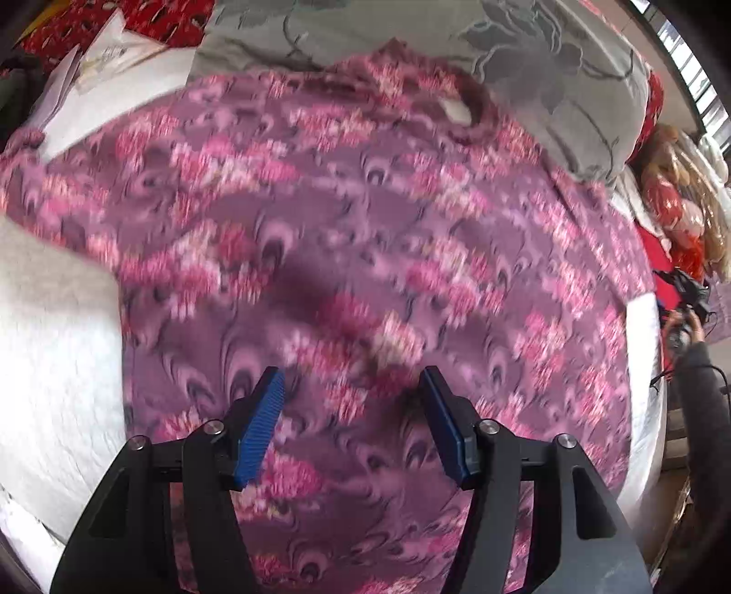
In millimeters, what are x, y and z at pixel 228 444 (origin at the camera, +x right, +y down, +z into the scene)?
(-38, 42, 68)

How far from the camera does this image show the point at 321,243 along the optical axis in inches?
5.62

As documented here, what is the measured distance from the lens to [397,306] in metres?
0.14

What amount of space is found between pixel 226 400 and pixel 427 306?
0.361ft

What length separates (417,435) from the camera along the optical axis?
0.407 feet

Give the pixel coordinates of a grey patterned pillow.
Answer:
(526, 60)

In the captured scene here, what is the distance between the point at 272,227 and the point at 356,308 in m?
0.06

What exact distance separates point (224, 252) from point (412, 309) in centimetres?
10.2

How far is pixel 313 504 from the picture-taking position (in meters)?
0.10

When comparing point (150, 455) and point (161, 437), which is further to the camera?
point (161, 437)

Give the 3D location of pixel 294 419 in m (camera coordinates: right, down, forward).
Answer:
(-0.028, 0.053, 0.118)

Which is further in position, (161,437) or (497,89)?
(497,89)

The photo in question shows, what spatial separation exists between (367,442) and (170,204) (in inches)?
6.71

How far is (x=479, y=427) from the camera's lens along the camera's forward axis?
0.07 metres

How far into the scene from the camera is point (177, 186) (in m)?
0.14

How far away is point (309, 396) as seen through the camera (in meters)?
0.12

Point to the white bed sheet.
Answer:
(60, 366)

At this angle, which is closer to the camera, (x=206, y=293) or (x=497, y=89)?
(x=206, y=293)

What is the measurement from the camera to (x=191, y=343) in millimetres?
116
